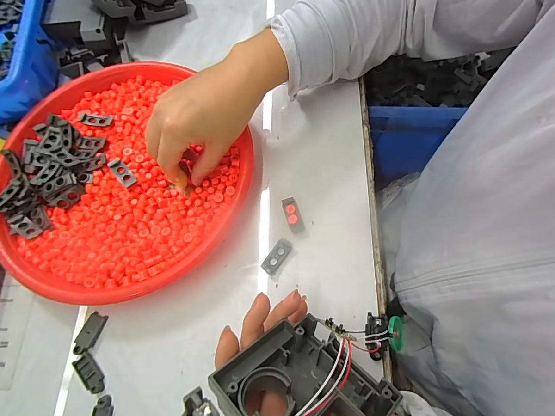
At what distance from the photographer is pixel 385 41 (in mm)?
311

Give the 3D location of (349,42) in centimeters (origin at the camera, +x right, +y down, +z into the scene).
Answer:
(6.9, -15.5, 28.5)

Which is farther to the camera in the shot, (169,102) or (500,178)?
(169,102)

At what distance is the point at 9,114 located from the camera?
1.197ft

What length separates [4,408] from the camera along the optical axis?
26.9 cm

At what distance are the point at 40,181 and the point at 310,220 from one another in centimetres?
26.6

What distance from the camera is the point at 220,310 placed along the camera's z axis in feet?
0.907

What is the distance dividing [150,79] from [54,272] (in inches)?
8.83

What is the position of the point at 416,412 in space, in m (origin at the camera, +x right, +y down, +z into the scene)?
(0.104, 0.152, 0.219)

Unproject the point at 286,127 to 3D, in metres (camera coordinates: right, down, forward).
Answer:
(0.011, -0.090, 0.342)

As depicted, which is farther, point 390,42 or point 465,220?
point 390,42

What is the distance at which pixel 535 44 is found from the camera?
0.180 m

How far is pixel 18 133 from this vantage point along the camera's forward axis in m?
0.331

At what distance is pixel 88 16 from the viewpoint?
38.0 cm

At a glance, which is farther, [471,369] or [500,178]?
[471,369]

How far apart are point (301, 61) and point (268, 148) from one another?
9.6 centimetres

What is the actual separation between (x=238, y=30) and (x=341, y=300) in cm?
35.6

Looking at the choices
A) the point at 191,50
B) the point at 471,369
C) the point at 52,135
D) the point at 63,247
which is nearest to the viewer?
the point at 471,369

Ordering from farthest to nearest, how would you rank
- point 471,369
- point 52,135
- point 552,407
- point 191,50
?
point 191,50
point 52,135
point 471,369
point 552,407

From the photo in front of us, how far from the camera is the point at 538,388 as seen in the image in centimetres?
17.5

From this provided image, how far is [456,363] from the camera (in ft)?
0.832

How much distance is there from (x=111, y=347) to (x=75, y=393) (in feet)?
0.134

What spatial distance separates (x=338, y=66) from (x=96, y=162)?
26.5cm
